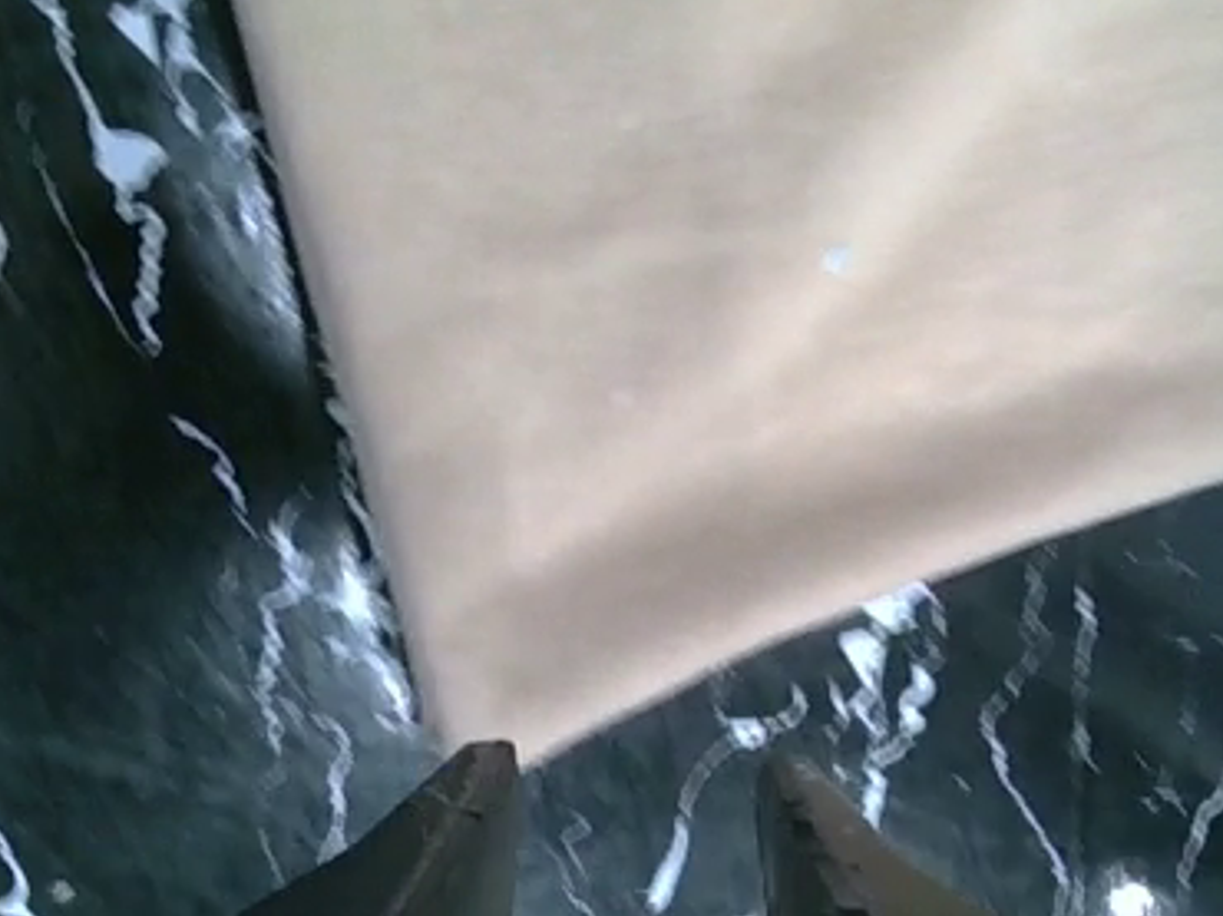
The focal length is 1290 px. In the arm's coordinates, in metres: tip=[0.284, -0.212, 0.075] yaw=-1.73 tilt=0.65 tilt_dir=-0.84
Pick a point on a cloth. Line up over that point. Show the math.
Cloth: pixel (821, 209)
Spot straight below the gripper: (486, 623)
Error right in the image ≈ 0.057 m
Error up in the image ≈ 0.059 m
Image right, in the arm's axes = (cos(yaw), sin(yaw)) = (cos(-1.73), sin(-1.73)) = (-0.159, -0.987)
Image up, in the arm's axes = (-sin(yaw), cos(yaw)) = (0.987, -0.159)
Move = error right · image right + error up · image up = 0.057 · (-0.159, -0.987) + 0.059 · (0.987, -0.159) = (0.049, -0.066) m
Goal = tip + move = (0.284, -0.212) + (0.049, -0.066) = (0.333, -0.278) m
Distance to move = √(0.049² + (-0.066)²) = 0.082 m
Lined up before the move (within 0.02 m)? 0.082 ≥ 0.02, so no
